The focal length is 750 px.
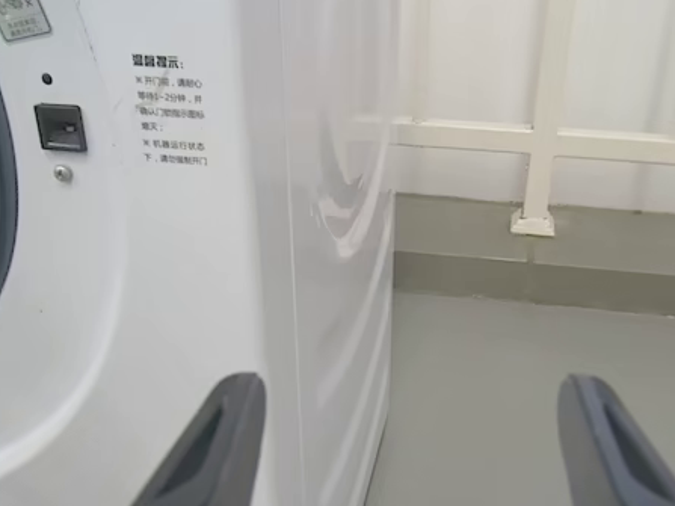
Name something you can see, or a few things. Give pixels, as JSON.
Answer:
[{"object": "machine", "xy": [325, 358]}]

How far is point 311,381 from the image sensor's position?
452 mm

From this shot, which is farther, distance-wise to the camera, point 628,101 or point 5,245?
point 628,101

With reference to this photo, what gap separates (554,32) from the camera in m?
1.037

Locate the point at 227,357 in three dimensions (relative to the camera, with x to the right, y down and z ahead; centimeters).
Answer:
(-5.3, 5.0, 36.2)

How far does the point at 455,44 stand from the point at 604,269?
1.336ft

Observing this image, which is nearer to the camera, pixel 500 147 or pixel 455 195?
pixel 500 147

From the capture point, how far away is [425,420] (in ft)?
2.873

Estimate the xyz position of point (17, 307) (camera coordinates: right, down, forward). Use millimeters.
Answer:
(-168, 28, 400)

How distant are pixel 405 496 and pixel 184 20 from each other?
23.33 inches

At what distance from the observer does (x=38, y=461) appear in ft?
1.388

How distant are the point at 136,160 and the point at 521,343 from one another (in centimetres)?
79.4

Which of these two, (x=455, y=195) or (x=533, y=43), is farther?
(x=455, y=195)

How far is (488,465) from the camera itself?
31.63 inches

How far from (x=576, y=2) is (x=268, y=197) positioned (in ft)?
2.708

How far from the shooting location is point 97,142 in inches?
13.51

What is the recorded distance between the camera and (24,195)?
367mm

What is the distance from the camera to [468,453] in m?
0.822
